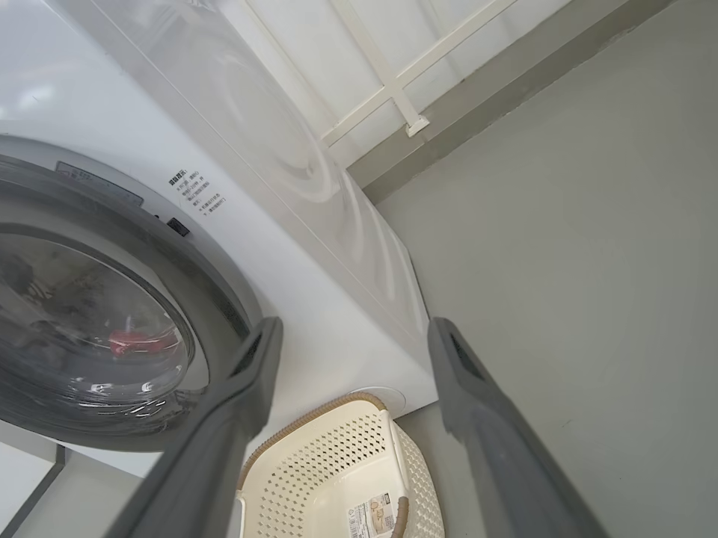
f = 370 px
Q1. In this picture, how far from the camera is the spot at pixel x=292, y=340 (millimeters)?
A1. Its depth is about 462 mm.

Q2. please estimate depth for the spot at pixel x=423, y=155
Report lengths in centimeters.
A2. Depth: 106.8 cm.

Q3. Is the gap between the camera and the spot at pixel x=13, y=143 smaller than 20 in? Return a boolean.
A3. true

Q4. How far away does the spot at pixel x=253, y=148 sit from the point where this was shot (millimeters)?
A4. Approximately 404 mm.

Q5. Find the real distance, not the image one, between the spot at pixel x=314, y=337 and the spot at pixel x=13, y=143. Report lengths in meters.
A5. About 0.354 m apart.

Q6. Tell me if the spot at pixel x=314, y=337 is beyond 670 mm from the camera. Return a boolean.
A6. false

